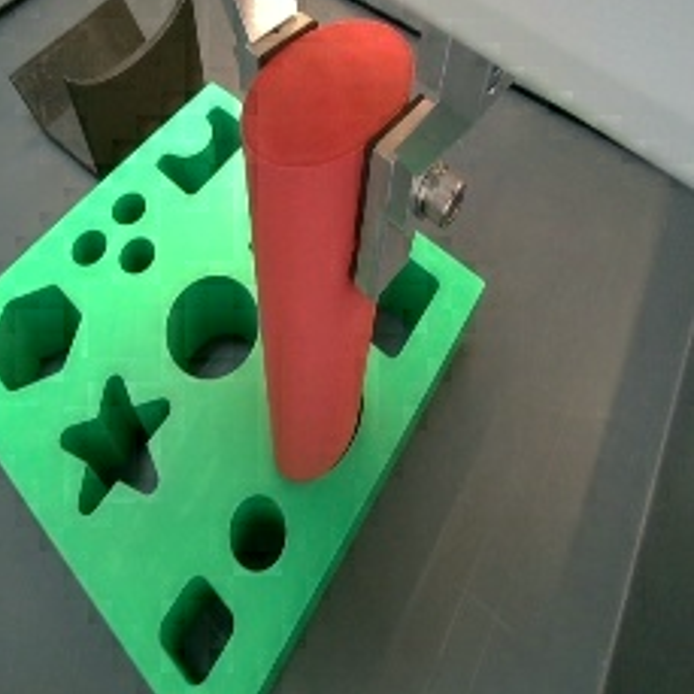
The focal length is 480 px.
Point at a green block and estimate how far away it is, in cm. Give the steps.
Position in the image: (92, 371)
Edge pixels: (15, 264), (362, 518)
Apparent size = √((362 - 15)² + (518 - 264)²) = 430 px
Physical size ≈ 23.2 cm
Depth = focal length · physical size / apparent size = 480 · 23.2 / 430 = 25.9 cm
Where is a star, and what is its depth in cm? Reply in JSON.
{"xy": [113, 443], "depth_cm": 26.5}
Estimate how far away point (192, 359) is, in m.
0.314
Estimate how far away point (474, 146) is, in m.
0.399
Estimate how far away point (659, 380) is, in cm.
30.5
